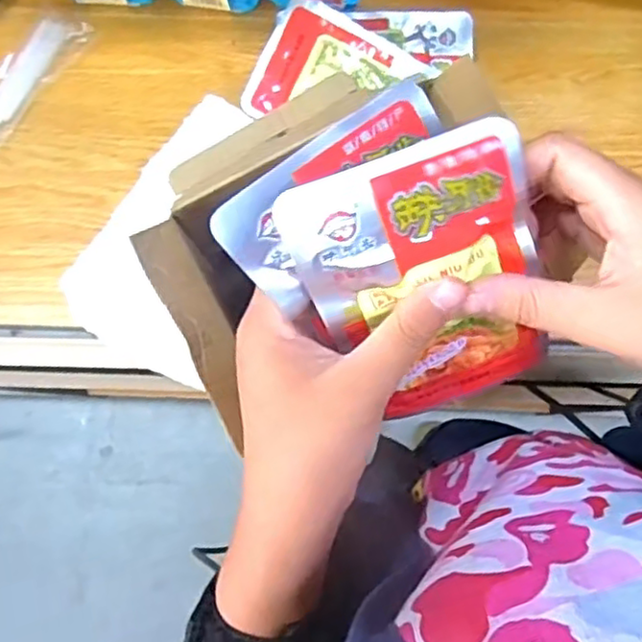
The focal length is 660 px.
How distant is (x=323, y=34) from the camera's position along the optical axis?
17.92 inches

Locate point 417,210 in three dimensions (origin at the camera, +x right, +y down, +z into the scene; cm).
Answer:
(3.5, -4.0, 23.6)

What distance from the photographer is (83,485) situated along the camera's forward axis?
135.0 centimetres

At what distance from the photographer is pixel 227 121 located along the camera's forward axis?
1.515 feet

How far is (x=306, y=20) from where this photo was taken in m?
0.454

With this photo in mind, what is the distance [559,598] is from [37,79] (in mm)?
470

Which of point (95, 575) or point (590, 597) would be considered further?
point (95, 575)

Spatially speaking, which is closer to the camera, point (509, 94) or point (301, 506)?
point (301, 506)

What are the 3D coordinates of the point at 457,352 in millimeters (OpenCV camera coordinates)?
(61, 14, 294)

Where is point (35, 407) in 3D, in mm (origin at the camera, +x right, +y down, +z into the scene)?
(-568, 169, 1376)

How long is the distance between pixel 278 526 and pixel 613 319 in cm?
14.6

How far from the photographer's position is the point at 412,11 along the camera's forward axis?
481mm

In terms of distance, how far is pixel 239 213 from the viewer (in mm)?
237

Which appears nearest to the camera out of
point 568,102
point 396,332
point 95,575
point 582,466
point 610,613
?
point 610,613

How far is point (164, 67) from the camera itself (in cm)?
49.1

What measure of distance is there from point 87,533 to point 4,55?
1064mm

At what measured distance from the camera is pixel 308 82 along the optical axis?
18.15 inches

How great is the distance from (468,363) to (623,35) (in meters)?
0.332

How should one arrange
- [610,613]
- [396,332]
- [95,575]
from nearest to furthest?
[610,613] → [396,332] → [95,575]

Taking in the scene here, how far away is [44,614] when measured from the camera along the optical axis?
1.328m

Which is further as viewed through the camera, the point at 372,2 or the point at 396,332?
the point at 372,2

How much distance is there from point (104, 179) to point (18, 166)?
0.203 ft

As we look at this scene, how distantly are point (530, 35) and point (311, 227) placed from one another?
1.150 feet
